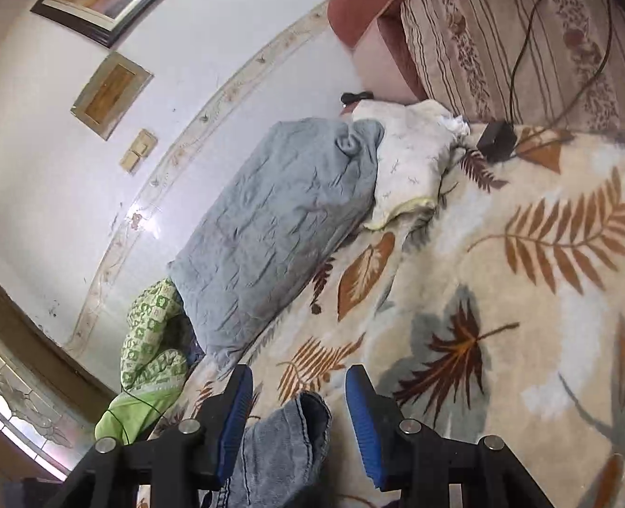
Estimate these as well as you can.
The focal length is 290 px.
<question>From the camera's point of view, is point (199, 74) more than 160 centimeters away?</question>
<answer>no</answer>
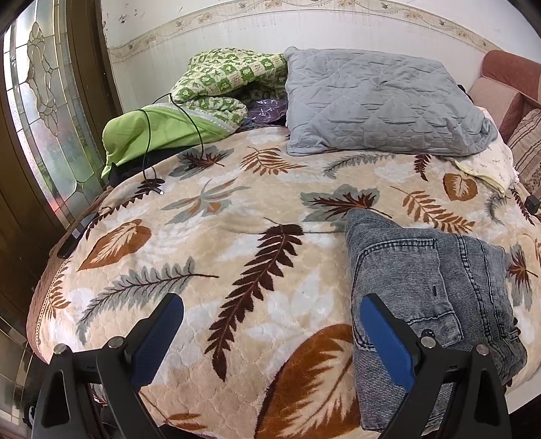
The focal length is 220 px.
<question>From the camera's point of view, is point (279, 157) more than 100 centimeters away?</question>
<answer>no</answer>
